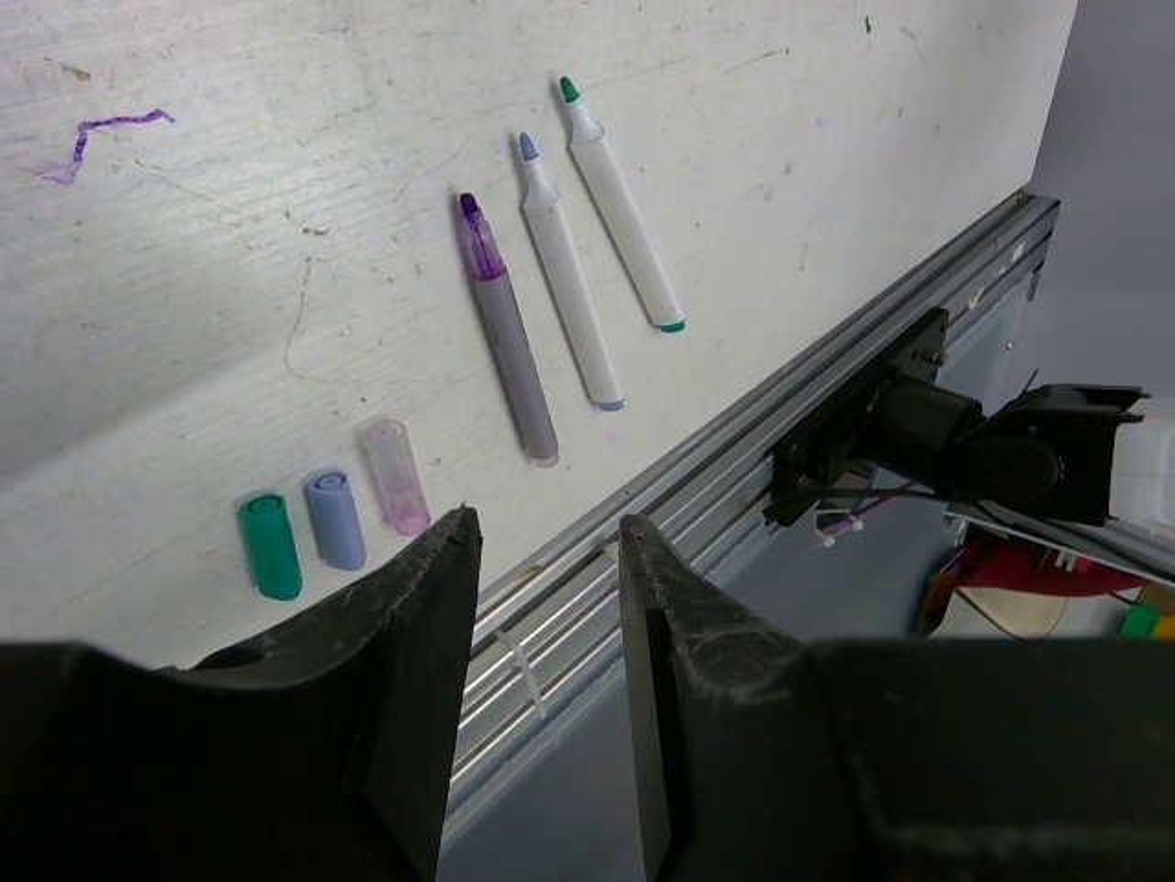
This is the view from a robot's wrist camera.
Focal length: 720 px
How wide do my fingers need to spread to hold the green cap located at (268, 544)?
It measures about 0.5 inches.
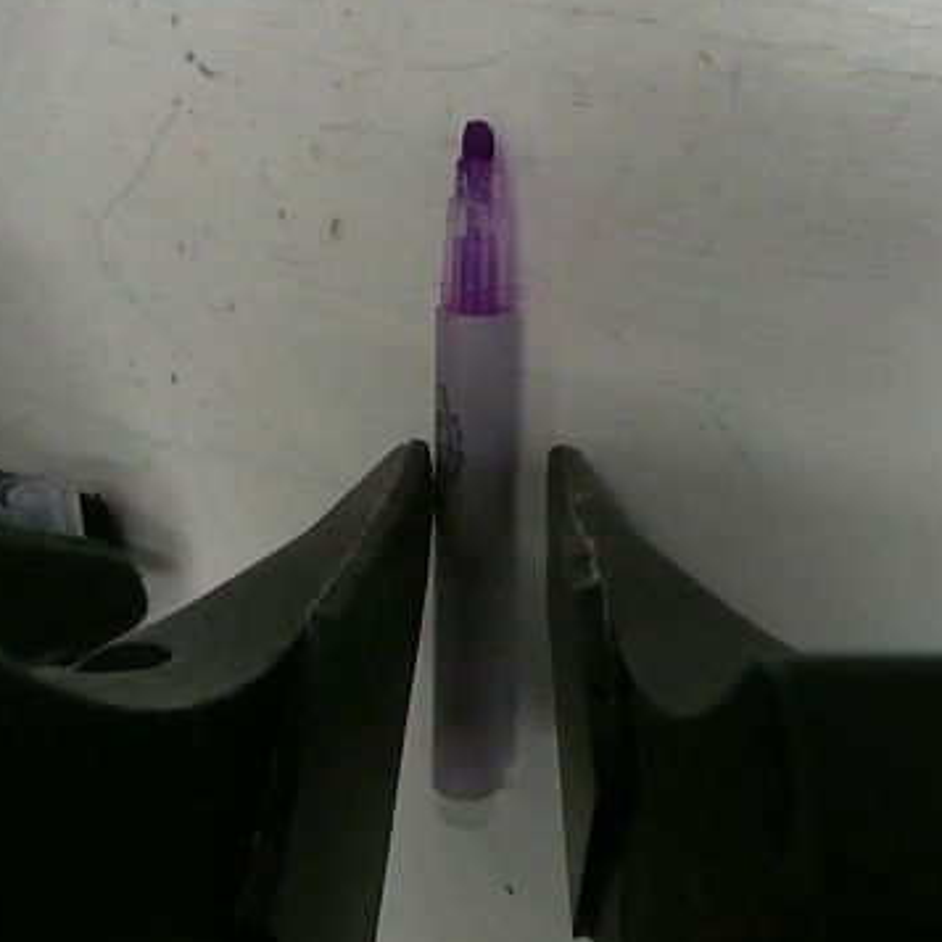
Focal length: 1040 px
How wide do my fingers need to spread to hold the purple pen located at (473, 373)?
It measures about 0.5 inches.
